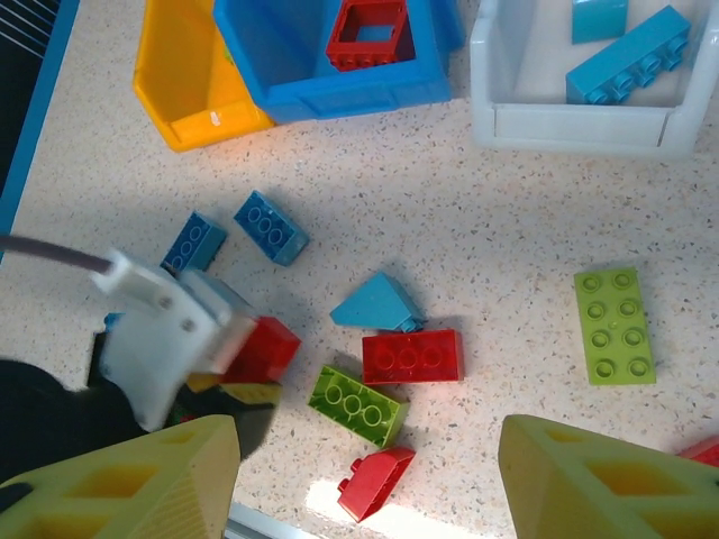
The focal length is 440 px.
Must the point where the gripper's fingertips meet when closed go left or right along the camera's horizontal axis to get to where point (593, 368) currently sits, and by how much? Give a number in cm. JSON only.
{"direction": "right", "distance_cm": 12.6}

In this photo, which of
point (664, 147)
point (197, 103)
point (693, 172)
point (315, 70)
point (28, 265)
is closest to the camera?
point (664, 147)

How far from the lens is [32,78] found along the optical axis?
2.165ft

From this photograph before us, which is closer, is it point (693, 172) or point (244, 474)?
point (693, 172)

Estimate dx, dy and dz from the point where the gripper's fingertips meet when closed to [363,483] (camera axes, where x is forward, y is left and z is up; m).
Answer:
(0.177, 0.000, -0.094)

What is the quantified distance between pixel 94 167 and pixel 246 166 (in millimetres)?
244

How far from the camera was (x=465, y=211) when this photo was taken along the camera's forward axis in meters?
0.31

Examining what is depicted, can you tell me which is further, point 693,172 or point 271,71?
point 271,71

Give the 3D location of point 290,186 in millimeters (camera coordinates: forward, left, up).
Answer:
(387, 62, 77)

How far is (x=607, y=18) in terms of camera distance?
0.28 m

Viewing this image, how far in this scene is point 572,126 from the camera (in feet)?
0.82

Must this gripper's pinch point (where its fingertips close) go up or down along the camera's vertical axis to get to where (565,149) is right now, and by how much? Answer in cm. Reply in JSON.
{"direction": "up", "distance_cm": 10.9}

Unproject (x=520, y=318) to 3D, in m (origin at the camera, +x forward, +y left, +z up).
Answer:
(0.280, -0.102, -0.028)

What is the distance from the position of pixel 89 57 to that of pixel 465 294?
0.61 m

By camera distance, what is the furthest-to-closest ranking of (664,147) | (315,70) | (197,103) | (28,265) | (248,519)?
(28,265), (197,103), (315,70), (248,519), (664,147)

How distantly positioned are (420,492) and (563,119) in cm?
24.6

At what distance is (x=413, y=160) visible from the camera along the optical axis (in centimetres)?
33.8

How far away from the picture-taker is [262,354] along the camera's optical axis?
0.998ft

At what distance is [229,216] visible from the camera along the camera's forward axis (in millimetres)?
411

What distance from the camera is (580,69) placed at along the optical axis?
26.3 cm

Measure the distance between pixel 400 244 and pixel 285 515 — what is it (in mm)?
218

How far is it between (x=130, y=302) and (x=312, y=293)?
0.513 ft

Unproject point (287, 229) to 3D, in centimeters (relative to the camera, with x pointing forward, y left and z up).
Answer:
(36.0, 6.0, 3.6)

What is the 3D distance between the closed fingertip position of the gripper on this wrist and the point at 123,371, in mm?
178

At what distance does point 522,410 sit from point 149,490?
0.818 ft

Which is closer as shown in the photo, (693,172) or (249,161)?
(693,172)

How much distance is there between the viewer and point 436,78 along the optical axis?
28.5cm
